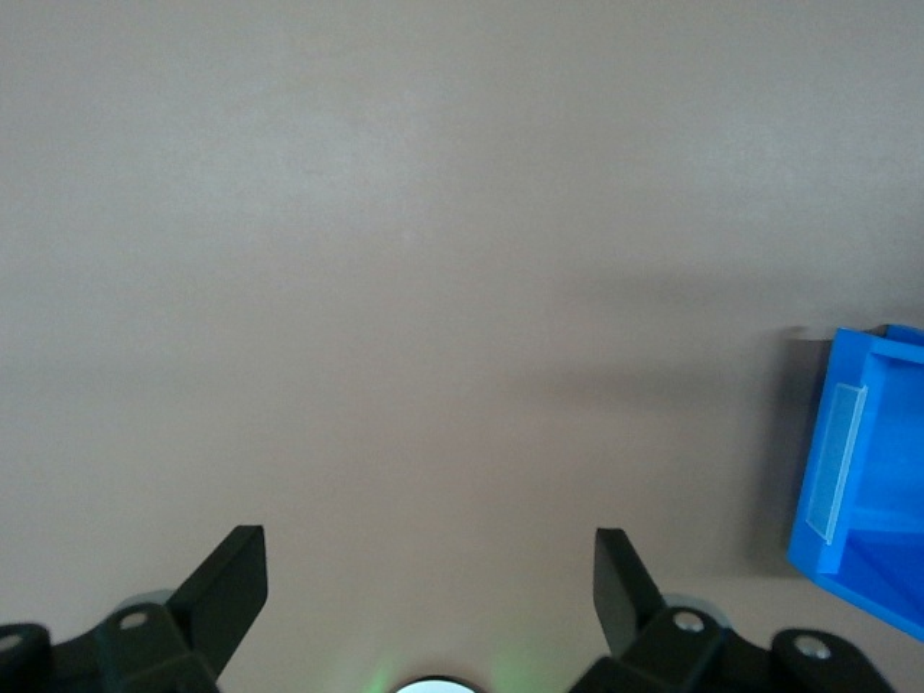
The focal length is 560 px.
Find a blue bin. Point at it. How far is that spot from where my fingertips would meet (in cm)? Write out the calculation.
Where the fingertips would meet: pixel (431, 564), depth ≈ 16.4 cm
Blue bin: pixel (858, 555), depth ≈ 56.1 cm
Forward = object depth − fingertip depth = 56.1 − 16.4 = 39.7 cm
Right of the fingertips ≈ 40.7 cm
Down from the fingertips ≈ 14.3 cm
Distance = √(forward² + right² + down²) = √(39.7² + 40.7² + 14.3²) = 58.6 cm
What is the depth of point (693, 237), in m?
0.532
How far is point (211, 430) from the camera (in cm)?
61.1
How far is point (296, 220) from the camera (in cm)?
55.3
